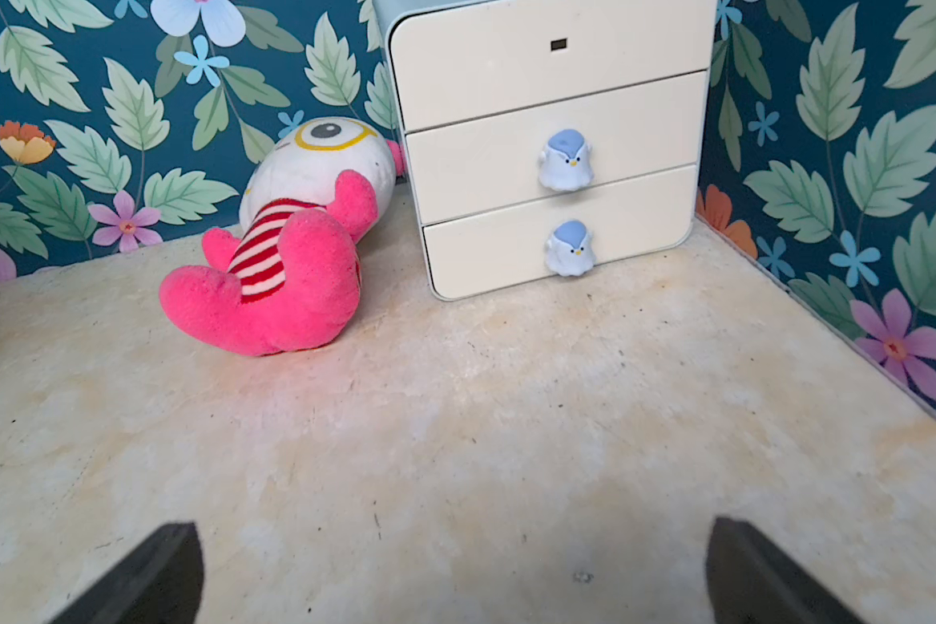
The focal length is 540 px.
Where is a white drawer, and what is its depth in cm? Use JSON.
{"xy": [475, 58], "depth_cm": 27.8}
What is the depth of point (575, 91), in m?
0.299
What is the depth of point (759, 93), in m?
0.385
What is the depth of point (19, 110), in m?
0.432
